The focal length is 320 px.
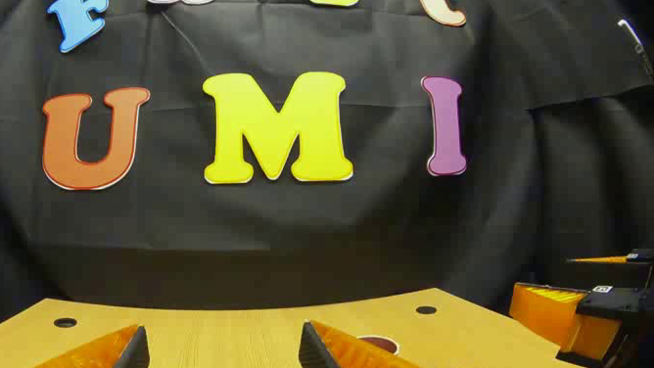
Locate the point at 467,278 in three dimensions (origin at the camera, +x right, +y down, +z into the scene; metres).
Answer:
(0.459, 0.308, 0.870)

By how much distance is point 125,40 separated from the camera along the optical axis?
62.8cm

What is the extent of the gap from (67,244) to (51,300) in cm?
19.1

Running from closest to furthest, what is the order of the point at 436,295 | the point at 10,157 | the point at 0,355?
the point at 0,355
the point at 10,157
the point at 436,295

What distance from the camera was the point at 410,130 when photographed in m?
0.817

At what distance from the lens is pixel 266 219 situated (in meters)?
0.687

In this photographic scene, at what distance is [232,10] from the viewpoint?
720mm

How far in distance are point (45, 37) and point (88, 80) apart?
274 millimetres

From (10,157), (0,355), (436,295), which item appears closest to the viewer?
(0,355)

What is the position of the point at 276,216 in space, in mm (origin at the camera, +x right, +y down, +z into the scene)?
(-112, 83, 694)

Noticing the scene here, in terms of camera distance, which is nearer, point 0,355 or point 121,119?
point 0,355

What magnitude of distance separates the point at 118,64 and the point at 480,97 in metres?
1.057

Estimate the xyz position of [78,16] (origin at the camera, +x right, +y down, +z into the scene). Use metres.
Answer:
(-0.656, -0.597, 0.576)

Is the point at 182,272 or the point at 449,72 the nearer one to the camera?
the point at 182,272

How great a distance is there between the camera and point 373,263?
0.772m

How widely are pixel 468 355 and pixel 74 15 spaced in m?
1.351

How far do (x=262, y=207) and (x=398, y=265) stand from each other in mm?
401

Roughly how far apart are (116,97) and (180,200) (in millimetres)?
341

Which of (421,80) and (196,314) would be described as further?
(421,80)

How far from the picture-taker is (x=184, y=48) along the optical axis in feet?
2.197

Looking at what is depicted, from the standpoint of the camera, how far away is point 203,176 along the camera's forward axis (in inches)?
25.88

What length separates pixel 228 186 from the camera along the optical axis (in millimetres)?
672

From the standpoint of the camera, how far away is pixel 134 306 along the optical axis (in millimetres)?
580
